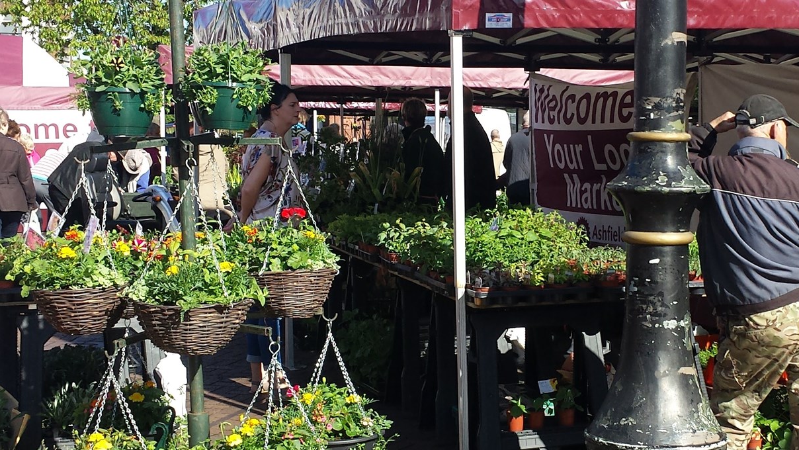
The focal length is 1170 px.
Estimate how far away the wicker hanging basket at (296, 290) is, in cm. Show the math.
Endpoints: (254, 276), (337, 272)
True span ≈ 31.5 cm
Span in the image = √((337 − 254)² + (276 − 272)²) = 83 px
Depth = focal length × true span ÷ span in the image = 1170 × 31.5 ÷ 83 = 444.0 cm
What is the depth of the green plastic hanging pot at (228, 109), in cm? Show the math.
Endpoints: (203, 116), (254, 116)
True span ≈ 18.9 cm
Span in the image = 254 − 203 = 51 px
Depth = focal length × true span ÷ span in the image = 1170 × 18.9 ÷ 51 = 433.6 cm
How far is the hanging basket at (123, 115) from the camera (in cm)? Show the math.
Endpoints: (91, 112), (151, 112)
True span ≈ 22.5 cm
Span in the image = 151 − 91 = 60 px
Depth = focal length × true span ÷ span in the image = 1170 × 22.5 ÷ 60 = 438.8 cm
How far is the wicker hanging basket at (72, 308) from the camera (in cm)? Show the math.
Endpoints: (35, 305), (123, 301)
True span ≈ 30.9 cm
Span in the image = √((123 − 35)² + (305 − 301)²) = 88 px
Depth = focal length × true span ÷ span in the image = 1170 × 30.9 ÷ 88 = 410.8 cm
